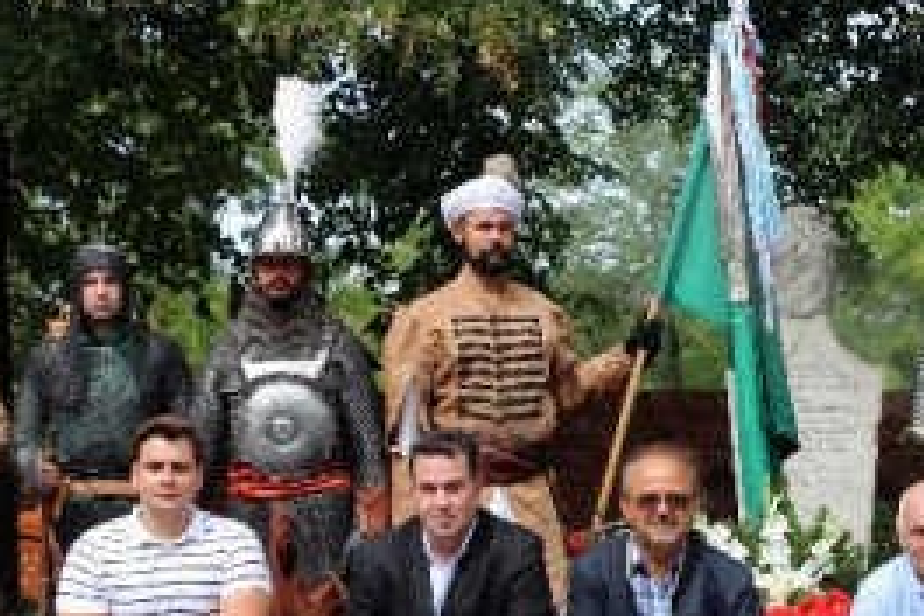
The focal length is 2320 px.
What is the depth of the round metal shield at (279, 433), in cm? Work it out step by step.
Edge pixels: (235, 427), (337, 427)
Actual span ≈ 34.4 cm
Apparent span = 337 − 235 = 102 px
Depth = focal length × actual span ÷ apparent span = 2320 × 34.4 ÷ 102 = 782.4 cm
